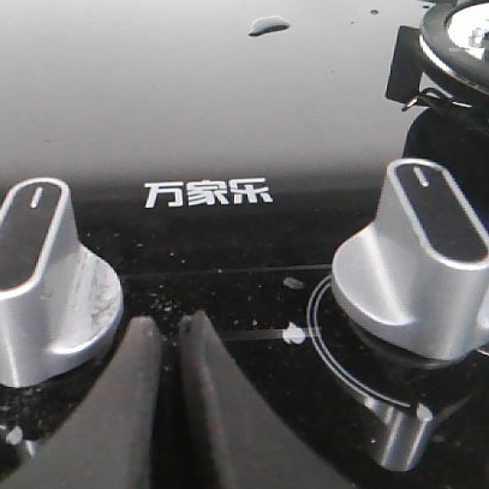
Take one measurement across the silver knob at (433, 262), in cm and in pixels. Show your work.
True size ≈ 3.7 cm
Edges: (387, 340), (469, 205)
Size in the image = √((469 − 387)² + (340 − 205)²) = 158 px
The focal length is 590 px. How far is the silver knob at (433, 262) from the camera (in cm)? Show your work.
Distance = focal length × true size / size in the image = 590 × 3.7 / 158 = 13.8 cm
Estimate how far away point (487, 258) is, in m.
0.126
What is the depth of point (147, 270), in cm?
19.0
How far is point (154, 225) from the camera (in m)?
0.209
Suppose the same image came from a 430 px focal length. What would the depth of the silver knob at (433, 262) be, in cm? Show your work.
Distance = focal length × true size / size in the image = 430 × 3.7 / 158 = 10.1 cm
